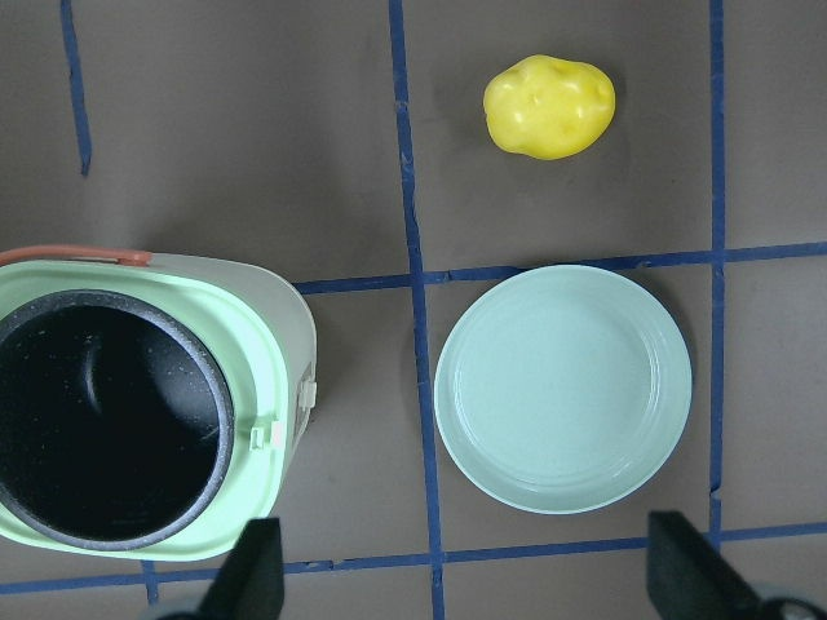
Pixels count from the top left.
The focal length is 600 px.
Query: Is the gripper lined up with the plate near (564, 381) to within 5 centimeters?
Result: No.
Query: Looking at this photo, what's the depth of the plate?
Result: 48.2 centimeters.
